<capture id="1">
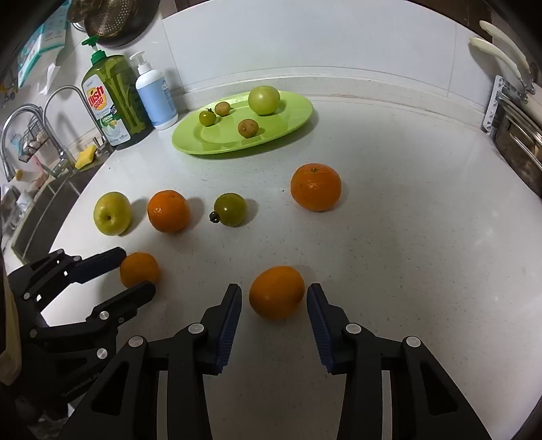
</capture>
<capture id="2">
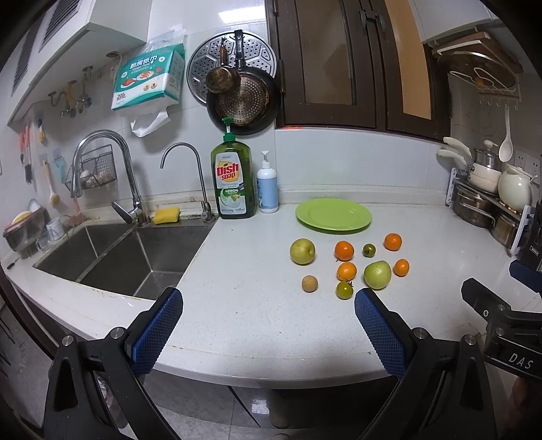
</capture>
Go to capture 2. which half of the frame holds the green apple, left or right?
Right

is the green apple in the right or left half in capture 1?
Left

